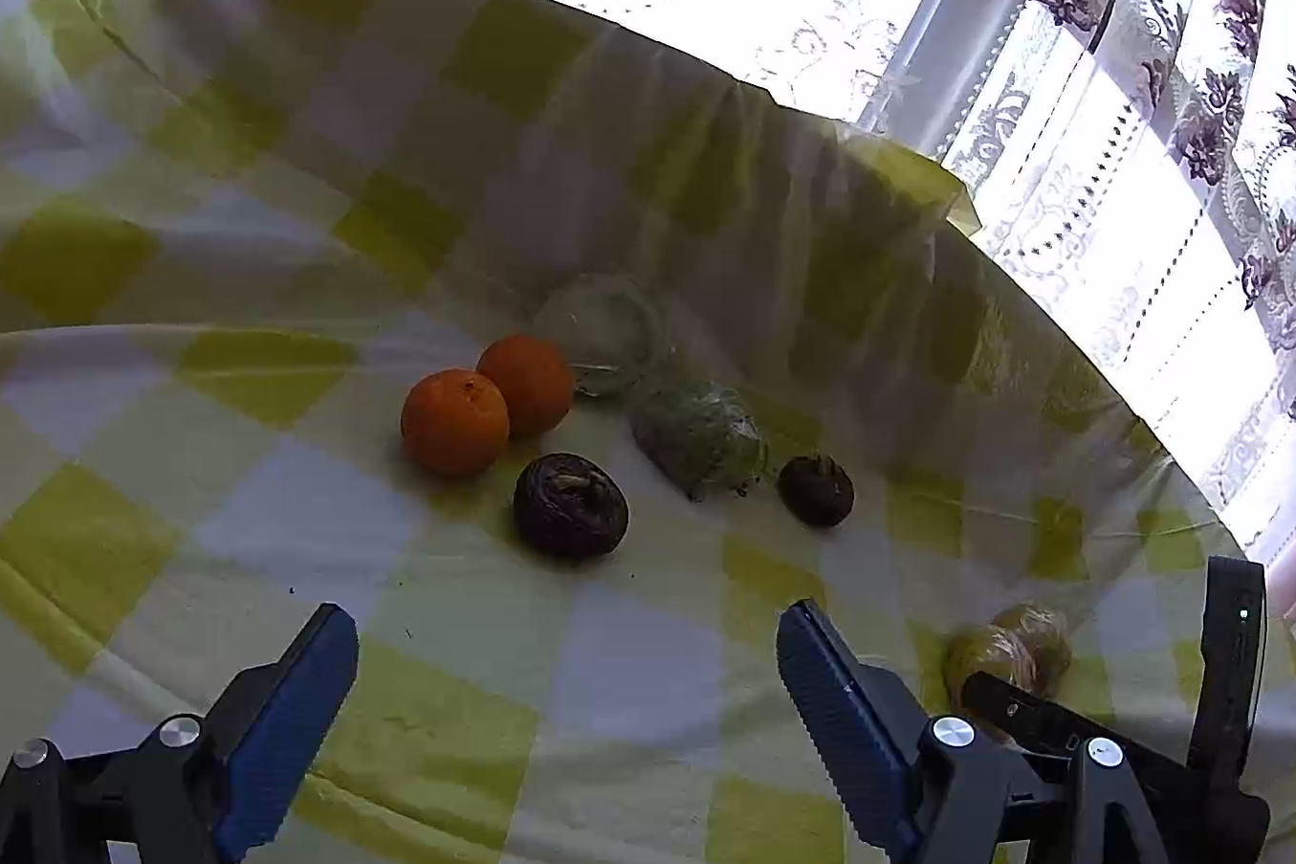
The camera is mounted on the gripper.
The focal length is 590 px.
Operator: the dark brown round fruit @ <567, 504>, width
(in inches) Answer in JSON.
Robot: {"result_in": 1.6}
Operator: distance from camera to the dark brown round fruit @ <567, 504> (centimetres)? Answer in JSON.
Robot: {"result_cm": 19.2}
